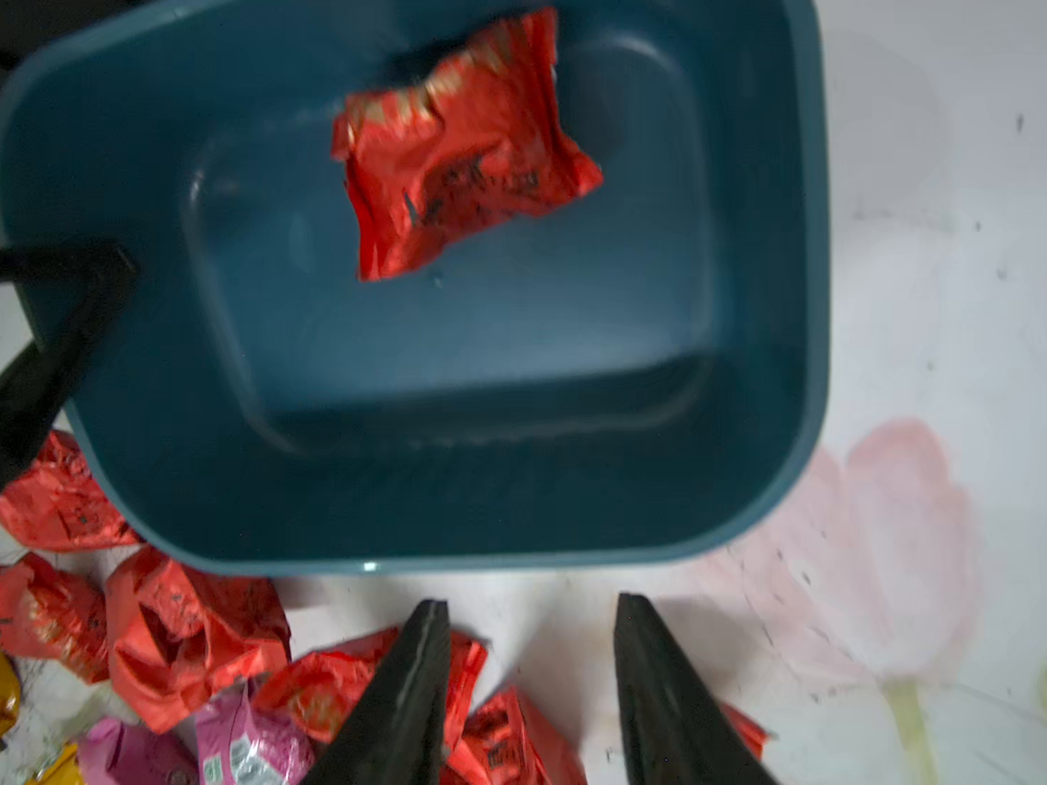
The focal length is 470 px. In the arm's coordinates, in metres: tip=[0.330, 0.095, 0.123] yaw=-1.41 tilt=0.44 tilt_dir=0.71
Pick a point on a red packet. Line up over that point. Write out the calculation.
Red packet: at (37, 610)
Spot straight below the gripper: (577, 491)
Error right in the picture: about -0.298 m
Error up in the picture: about -0.096 m
Picture right, in the arm's axes = (cos(yaw), sin(yaw)) = (cos(-1.41), sin(-1.41)) = (0.160, -0.987)
Picture up, in the arm's axes = (-sin(yaw), cos(yaw)) = (0.987, 0.160)
Move = error right * picture right + error up * picture up = -0.298 * (0.160, -0.987) + (-0.096) * (0.987, 0.160) = (-0.142, 0.279) m
New position = tip + move = (0.330, 0.095) + (-0.142, 0.279) = (0.188, 0.374) m
Length of the move = sqrt((-0.142)^2 + 0.279^2) = 0.313 m
Lined up already (within 0.02 m)? 0.313 >= 0.02, so no
